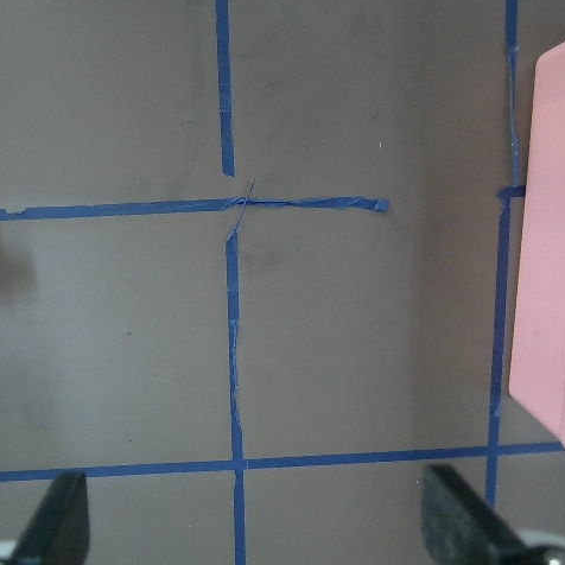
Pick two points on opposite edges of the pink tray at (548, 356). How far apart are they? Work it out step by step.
Physical size: about 29.8 cm
Edges: (548, 52), (548, 427)
Size in the image = 427 - 52 = 375 px
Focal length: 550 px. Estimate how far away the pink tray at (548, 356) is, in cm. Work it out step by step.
Distance from the camera = focal length * physical size / size in the image = 550 * 29.8 / 375 = 43.7 cm
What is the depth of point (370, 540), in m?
0.516
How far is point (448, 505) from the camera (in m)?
0.128
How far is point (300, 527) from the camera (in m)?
0.512
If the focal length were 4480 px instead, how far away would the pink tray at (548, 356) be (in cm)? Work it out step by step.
Distance from the camera = focal length * physical size / size in the image = 4480 * 29.8 / 375 = 356.0 cm
